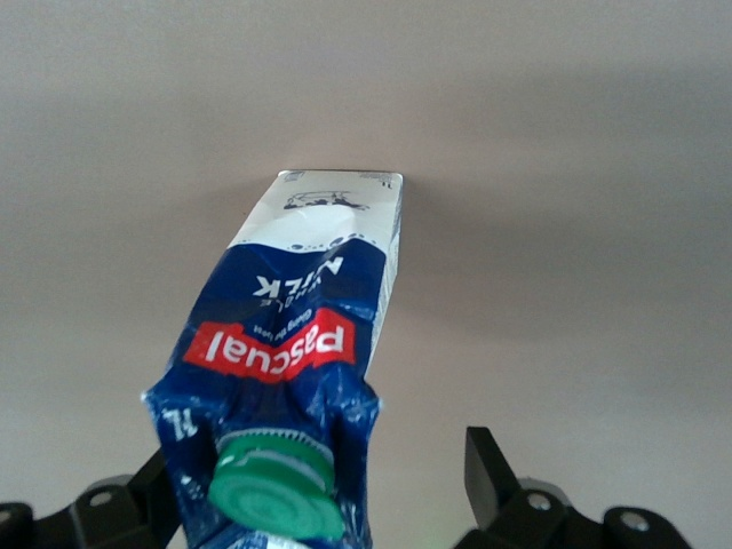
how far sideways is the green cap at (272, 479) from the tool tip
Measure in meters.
left 0.012

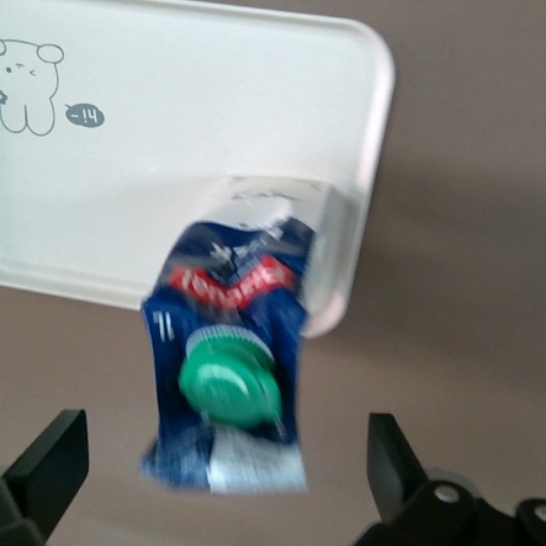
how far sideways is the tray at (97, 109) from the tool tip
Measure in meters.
left 0.104

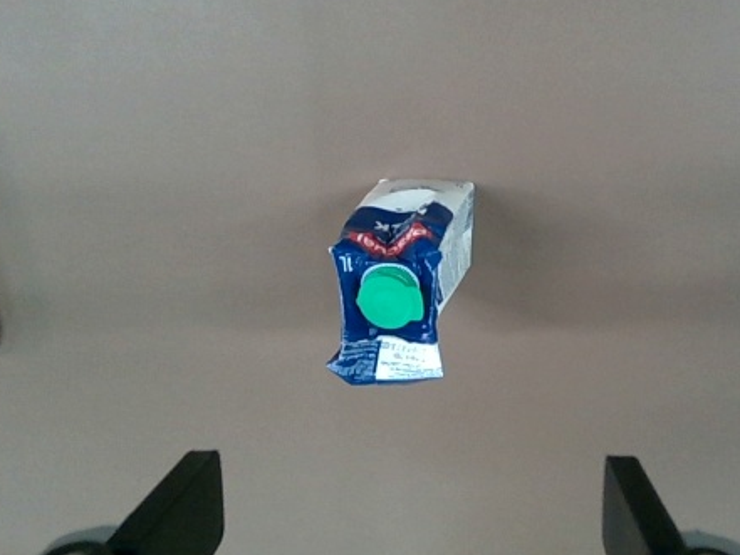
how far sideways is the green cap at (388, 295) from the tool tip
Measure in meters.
left 0.025

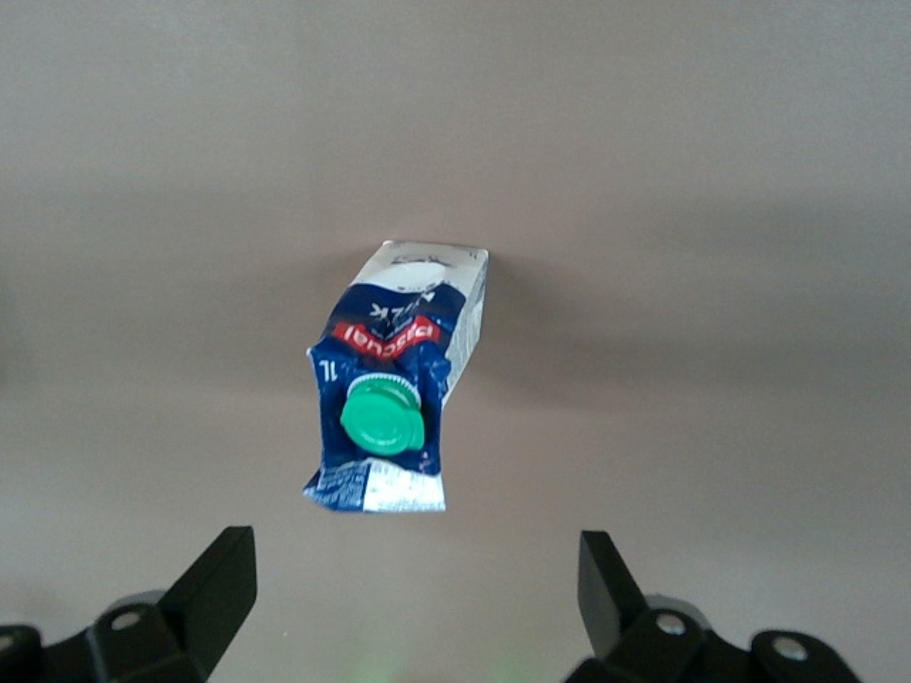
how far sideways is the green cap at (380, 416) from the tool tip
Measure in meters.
left 0.020

